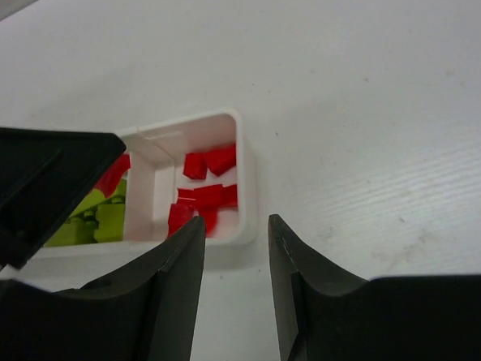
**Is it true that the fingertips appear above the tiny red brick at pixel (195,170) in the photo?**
No

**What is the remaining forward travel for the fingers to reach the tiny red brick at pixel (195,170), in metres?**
0.106

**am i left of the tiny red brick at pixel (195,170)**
No

